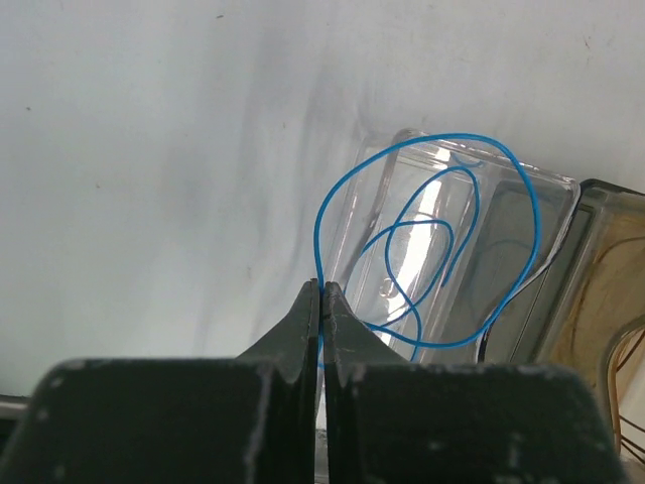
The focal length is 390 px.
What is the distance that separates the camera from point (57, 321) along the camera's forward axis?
0.662 feet

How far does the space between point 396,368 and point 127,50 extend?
0.197 meters

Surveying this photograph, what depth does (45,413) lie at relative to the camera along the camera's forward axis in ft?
0.104

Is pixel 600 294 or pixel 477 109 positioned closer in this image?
pixel 477 109

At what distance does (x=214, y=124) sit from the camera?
0.189m

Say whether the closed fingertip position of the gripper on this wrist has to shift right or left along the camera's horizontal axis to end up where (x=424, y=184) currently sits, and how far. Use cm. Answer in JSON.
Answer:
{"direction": "right", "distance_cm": 5.5}

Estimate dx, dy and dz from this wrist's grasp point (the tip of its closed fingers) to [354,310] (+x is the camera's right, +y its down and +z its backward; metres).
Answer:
(0.018, 0.019, -0.076)

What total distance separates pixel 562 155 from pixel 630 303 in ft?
0.285

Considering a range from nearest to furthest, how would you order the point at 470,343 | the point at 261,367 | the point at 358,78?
1. the point at 261,367
2. the point at 358,78
3. the point at 470,343

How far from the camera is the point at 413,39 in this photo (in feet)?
0.635

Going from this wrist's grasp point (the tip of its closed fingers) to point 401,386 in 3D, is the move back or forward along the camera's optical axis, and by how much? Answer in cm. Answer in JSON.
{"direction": "back", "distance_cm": 11.6}

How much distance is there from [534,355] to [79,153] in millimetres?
285

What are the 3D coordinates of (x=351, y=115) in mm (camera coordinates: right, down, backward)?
(13, -65, -198)

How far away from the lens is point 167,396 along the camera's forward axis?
3.3 cm

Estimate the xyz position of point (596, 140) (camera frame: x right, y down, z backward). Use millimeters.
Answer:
(154, -60, -222)

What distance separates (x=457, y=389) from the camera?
0.108 ft

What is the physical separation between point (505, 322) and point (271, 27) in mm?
211

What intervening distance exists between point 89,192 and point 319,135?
0.115 m

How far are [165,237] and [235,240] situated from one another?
0.035m

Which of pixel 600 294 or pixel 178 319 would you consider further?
pixel 600 294

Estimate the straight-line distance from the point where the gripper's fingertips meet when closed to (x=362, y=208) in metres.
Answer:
0.075

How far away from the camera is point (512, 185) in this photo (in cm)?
22.0

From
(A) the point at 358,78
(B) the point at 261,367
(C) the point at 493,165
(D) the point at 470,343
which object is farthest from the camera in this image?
(D) the point at 470,343

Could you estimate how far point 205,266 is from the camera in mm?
206

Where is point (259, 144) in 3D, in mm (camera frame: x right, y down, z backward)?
(-33, -50, -195)

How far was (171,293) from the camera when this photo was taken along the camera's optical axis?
20.7 cm

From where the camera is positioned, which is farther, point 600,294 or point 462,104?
point 600,294
